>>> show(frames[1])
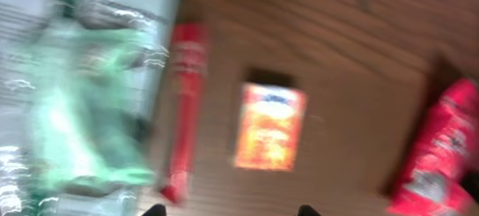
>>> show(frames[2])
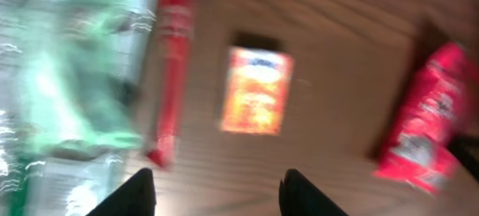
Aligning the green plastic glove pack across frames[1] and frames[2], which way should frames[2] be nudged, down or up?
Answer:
Down
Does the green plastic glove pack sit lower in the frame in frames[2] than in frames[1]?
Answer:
No
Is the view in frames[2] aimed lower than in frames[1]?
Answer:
Yes
